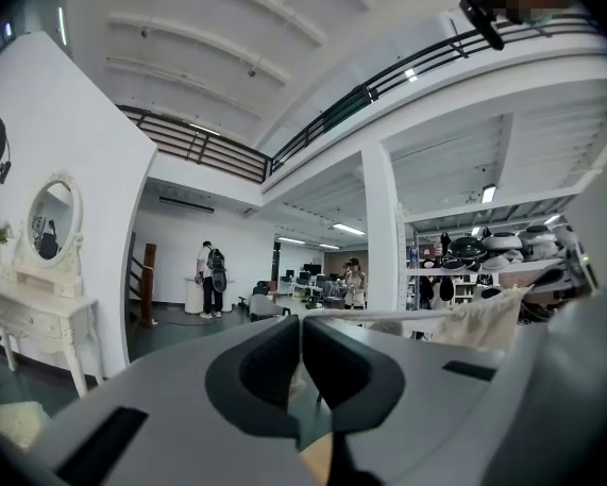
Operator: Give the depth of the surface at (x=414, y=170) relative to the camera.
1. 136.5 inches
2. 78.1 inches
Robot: 2.
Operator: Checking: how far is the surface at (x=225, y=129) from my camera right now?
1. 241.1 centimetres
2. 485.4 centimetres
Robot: 2.
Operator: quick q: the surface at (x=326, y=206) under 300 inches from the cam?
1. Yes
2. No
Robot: 1.
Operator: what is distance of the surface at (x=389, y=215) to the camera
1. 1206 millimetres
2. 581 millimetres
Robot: 1.
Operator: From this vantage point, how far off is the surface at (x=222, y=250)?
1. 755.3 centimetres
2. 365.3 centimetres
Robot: 2.
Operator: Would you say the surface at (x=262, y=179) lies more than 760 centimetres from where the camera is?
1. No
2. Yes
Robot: 1.
